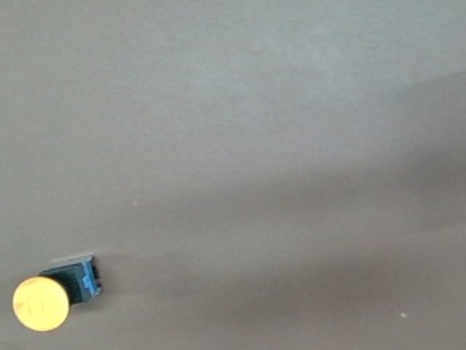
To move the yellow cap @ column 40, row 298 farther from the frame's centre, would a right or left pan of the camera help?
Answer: right
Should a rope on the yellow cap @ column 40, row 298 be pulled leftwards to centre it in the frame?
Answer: no
